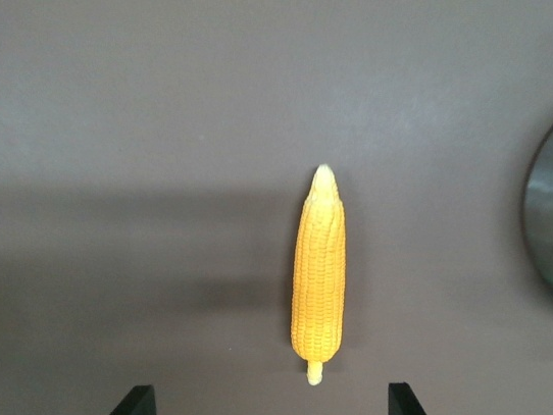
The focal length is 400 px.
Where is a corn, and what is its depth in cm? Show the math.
Position in the image: (318, 279)
Opposite edges: (314, 385), (324, 166)
Size in pixels = sqrt((324 - 314)^2 + (385 - 166)^2) = 219 px
Physical size: about 20.2 cm
Depth = focal length * physical size / size in pixels = 400 * 20.2 / 219 = 36.9 cm
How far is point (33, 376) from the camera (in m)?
0.411
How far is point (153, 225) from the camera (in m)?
0.371
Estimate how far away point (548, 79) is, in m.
0.334
